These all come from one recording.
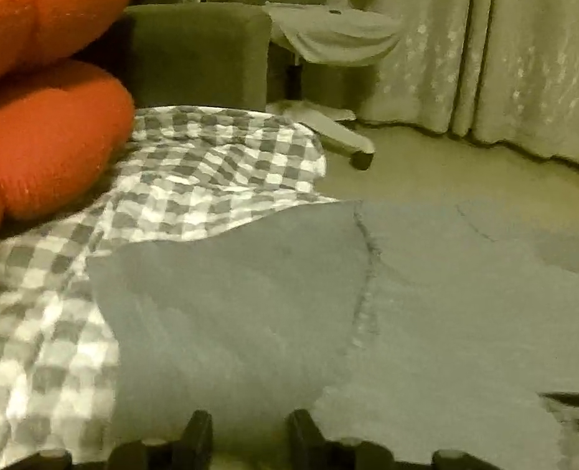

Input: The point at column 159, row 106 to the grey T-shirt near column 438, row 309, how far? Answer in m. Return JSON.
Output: {"result_m": 0.408}
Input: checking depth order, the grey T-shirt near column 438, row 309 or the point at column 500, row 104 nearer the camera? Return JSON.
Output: {"result": "grey T-shirt near column 438, row 309"}
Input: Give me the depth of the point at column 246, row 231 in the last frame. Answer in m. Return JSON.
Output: {"result_m": 0.300}
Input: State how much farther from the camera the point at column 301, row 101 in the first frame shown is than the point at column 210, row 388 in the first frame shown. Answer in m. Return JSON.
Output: {"result_m": 1.326}
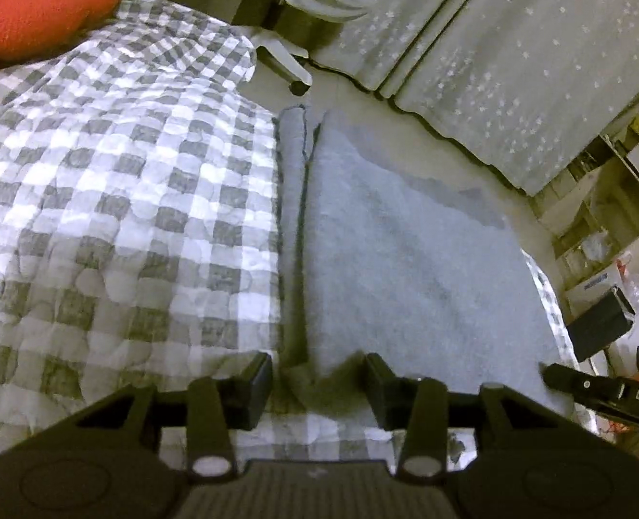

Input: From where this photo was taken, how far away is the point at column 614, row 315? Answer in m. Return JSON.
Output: {"result_m": 1.095}
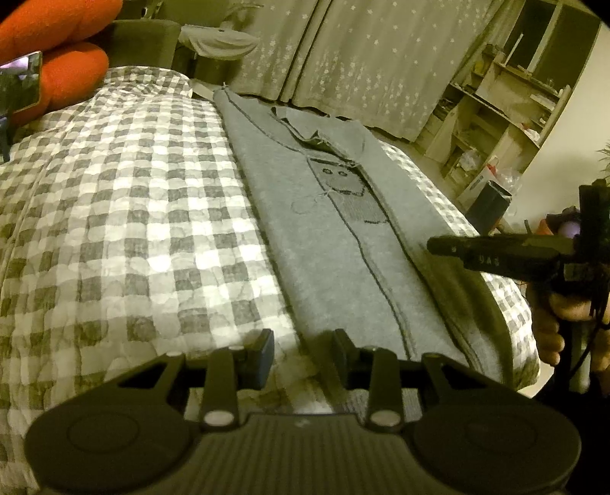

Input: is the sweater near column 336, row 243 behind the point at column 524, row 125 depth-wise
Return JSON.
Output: {"result": false}
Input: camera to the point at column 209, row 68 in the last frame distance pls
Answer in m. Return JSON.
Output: {"result_m": 1.401}
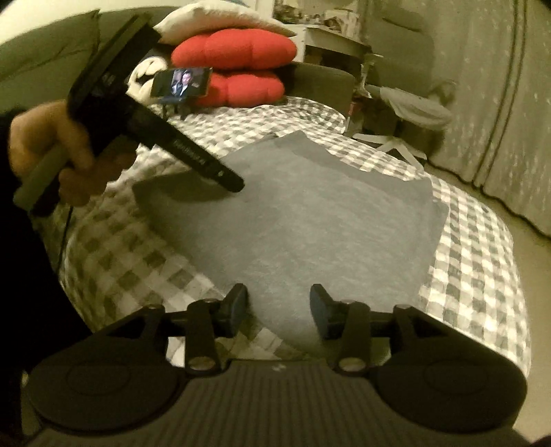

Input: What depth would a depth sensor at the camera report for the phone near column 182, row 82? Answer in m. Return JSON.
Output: {"result_m": 0.516}
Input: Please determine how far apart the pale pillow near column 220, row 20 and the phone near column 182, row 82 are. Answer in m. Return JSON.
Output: {"result_m": 0.231}
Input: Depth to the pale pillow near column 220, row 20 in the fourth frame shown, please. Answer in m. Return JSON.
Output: {"result_m": 0.520}
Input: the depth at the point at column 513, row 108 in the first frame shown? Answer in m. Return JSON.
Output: {"result_m": 1.677}
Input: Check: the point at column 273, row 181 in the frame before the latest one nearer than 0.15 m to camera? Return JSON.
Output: {"result": false}
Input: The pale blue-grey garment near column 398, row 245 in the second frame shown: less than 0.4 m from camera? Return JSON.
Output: {"result": true}
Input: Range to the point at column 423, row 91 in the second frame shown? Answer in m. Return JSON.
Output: {"result_m": 1.634}
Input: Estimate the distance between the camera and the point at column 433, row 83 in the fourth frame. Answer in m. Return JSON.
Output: {"result_m": 1.322}
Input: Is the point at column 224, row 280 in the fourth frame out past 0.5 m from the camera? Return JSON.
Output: {"result": false}
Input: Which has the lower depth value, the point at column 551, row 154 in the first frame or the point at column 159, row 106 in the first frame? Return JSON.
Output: {"result": "point at column 159, row 106 in the first frame"}
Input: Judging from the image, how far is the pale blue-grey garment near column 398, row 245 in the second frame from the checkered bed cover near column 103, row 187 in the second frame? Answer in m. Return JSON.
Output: {"result_m": 0.183}
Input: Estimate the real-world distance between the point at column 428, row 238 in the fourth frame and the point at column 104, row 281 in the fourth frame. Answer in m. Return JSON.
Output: {"result_m": 0.311}
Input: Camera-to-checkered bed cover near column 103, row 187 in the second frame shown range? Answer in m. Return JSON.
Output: {"result_m": 0.173}
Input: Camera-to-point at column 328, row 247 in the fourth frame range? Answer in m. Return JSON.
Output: {"result_m": 0.209}
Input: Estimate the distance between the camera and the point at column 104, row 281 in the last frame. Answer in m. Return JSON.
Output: {"result_m": 0.185}
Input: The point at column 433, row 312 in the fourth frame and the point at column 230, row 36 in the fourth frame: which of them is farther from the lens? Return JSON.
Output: {"result": "point at column 230, row 36 in the fourth frame"}
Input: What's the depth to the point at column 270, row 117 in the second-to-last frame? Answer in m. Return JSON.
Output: {"result_m": 0.384}
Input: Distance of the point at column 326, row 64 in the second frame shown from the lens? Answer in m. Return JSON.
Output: {"result_m": 1.586}
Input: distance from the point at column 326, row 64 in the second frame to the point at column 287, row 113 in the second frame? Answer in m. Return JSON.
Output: {"result_m": 1.539}
